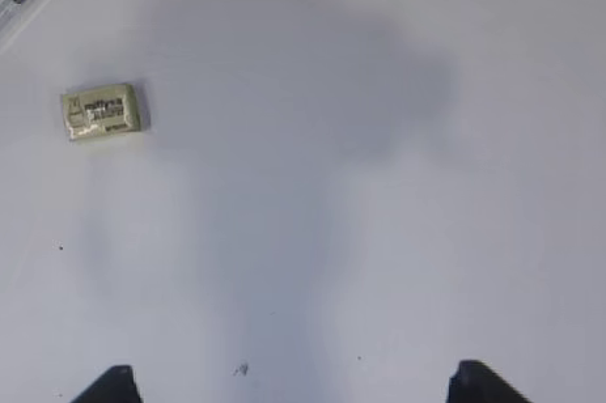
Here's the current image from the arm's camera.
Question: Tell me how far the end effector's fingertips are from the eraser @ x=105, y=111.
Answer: 213 mm

